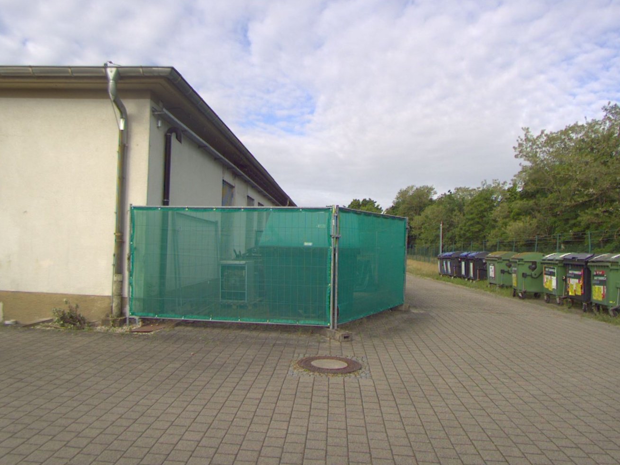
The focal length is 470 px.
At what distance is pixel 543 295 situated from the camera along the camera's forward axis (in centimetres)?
1417

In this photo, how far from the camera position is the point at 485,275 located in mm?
18402

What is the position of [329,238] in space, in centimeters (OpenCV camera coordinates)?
(32, 11, 820)

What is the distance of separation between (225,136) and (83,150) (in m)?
4.51

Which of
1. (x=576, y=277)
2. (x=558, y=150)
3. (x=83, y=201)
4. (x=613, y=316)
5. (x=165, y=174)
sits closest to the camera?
(x=83, y=201)

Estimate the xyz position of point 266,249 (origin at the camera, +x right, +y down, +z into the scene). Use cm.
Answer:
(-77, 29, 800)

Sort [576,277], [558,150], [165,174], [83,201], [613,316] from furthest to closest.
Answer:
[558,150], [576,277], [613,316], [165,174], [83,201]

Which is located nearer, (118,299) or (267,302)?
(118,299)

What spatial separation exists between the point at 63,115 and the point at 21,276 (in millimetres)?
2817

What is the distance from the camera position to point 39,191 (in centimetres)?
798

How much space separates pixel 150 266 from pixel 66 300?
4.99ft

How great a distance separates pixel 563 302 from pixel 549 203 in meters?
42.4

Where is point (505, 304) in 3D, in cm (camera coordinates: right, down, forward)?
(496, 176, 1223)

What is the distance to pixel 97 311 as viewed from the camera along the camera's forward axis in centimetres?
790

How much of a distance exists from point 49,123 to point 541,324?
9.55 metres

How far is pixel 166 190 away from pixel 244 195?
8365 mm

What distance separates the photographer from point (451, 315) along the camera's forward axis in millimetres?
9756

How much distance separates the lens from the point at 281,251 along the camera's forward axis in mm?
7646

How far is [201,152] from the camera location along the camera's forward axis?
451 inches

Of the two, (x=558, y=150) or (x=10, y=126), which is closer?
(x=10, y=126)

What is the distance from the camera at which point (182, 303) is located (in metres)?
9.06

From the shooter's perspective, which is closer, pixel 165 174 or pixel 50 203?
pixel 50 203

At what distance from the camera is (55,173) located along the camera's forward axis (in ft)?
26.1
